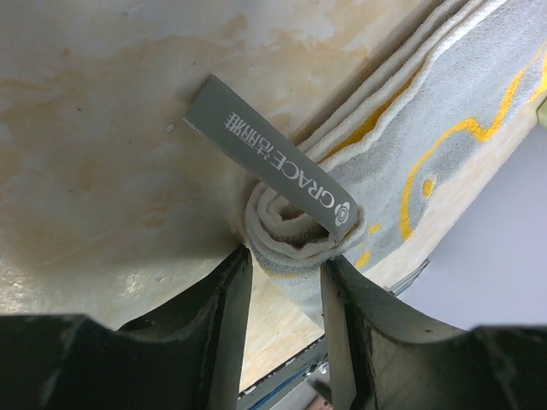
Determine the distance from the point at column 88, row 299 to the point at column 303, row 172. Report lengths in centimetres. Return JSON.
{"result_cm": 7.0}
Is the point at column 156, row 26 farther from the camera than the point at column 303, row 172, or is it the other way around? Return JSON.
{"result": "point at column 303, row 172"}
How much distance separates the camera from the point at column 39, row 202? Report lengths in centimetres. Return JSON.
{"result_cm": 7.5}
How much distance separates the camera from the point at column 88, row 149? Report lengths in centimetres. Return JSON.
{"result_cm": 7.5}
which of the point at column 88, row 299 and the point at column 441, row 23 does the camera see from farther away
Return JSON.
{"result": "point at column 441, row 23"}
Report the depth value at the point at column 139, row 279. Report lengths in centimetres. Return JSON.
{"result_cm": 11.4}
